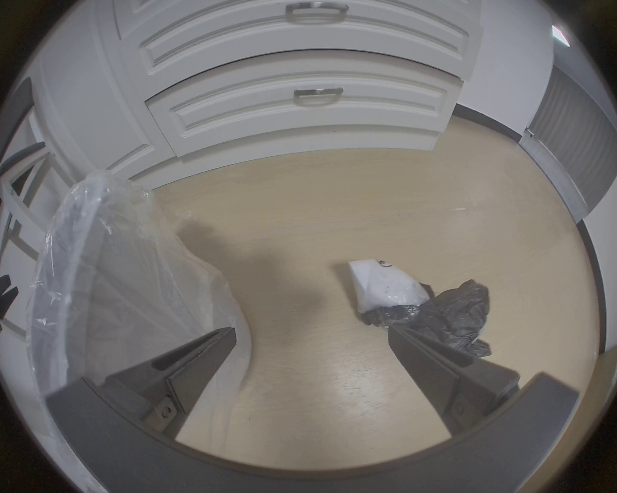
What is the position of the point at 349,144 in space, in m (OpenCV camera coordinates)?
(0.118, -0.297, 0.428)

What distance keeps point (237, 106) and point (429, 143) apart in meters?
0.571

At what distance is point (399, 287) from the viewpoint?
18.3 cm

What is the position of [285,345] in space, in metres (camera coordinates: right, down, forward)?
(-0.035, 0.147, 0.226)

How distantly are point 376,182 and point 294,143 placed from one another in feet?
0.798

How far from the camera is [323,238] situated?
307 mm

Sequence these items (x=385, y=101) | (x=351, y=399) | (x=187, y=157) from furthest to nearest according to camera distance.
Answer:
(x=187, y=157) > (x=385, y=101) > (x=351, y=399)

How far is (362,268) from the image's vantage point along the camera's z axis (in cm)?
18.9

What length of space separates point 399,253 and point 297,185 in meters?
0.265

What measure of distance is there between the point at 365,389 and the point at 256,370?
0.163 metres

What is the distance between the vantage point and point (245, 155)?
421 mm

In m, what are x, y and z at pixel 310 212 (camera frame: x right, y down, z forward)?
(0.005, -0.070, 0.336)

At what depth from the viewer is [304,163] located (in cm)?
41.5

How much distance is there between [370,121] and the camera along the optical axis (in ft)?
1.159

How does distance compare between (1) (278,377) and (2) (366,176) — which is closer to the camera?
(1) (278,377)

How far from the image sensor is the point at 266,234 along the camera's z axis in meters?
0.320

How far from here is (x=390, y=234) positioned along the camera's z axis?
0.303 meters

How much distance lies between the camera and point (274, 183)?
387 millimetres

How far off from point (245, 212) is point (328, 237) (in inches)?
7.47

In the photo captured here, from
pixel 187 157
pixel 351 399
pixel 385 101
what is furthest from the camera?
pixel 187 157

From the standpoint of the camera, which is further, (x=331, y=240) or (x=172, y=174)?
(x=172, y=174)

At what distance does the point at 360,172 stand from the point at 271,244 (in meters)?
0.283

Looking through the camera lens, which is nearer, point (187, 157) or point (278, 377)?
point (278, 377)
